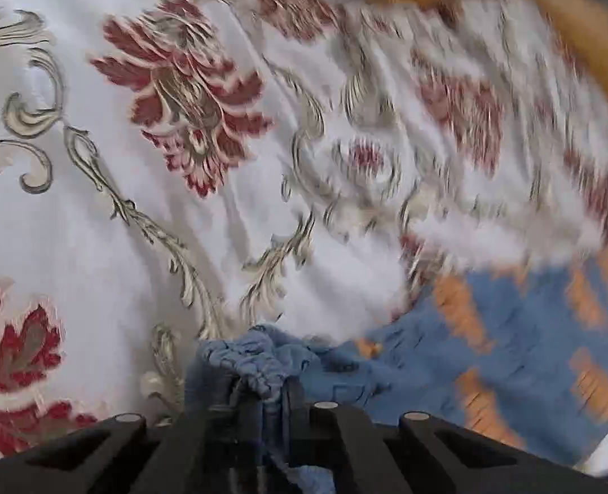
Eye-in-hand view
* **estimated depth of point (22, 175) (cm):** 18.9
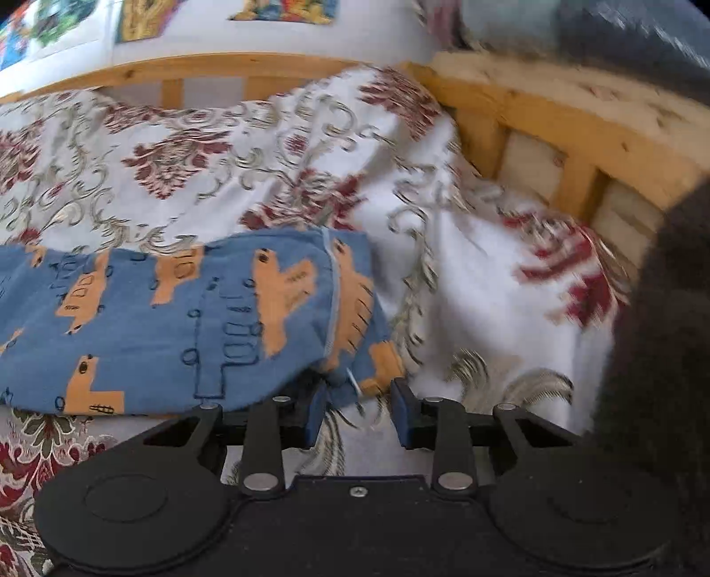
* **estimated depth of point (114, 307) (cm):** 19.7
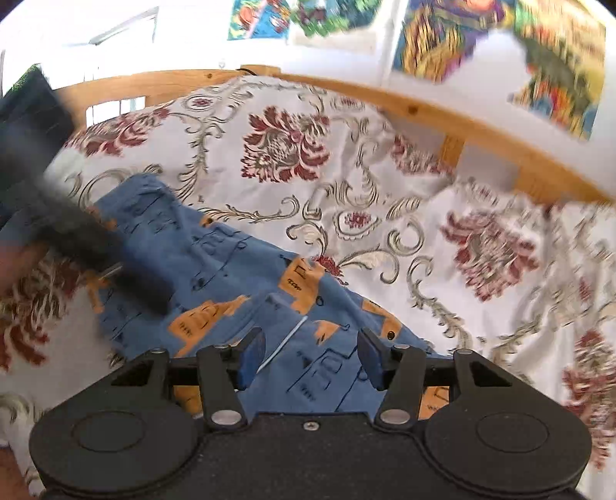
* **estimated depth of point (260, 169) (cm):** 40.4
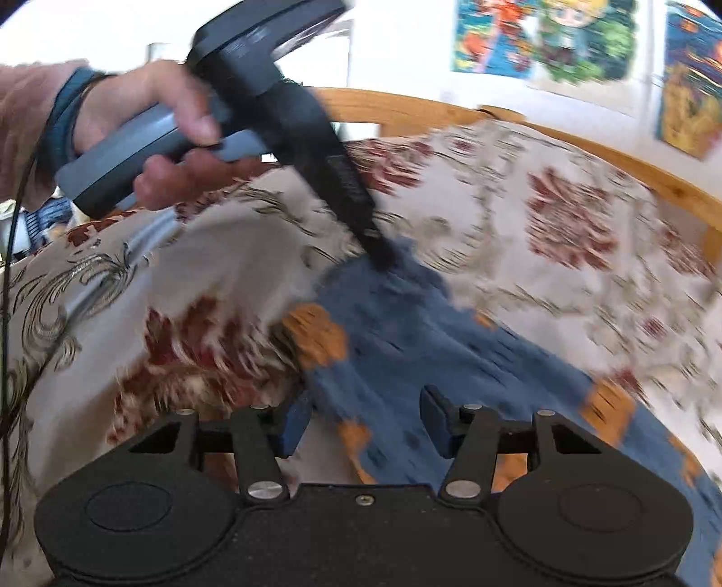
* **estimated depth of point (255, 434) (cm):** 7.5
